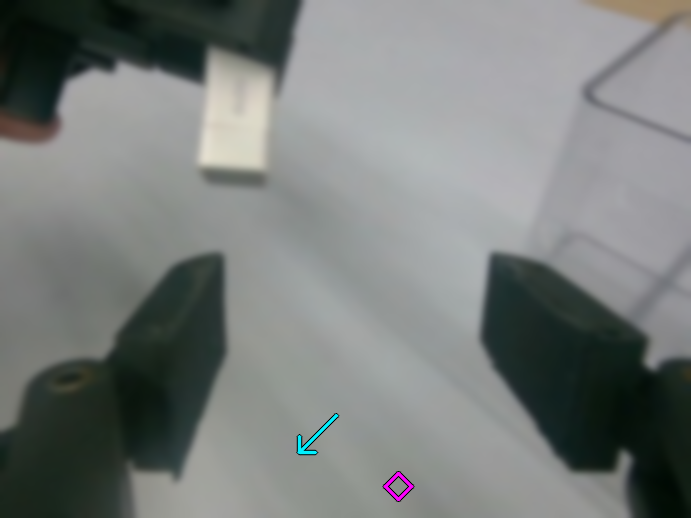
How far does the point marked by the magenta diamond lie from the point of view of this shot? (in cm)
approx. 16.1 centimeters

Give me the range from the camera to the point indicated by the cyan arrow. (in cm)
approx. 17.0 centimeters

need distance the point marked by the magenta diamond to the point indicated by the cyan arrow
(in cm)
approx. 3.7 centimeters

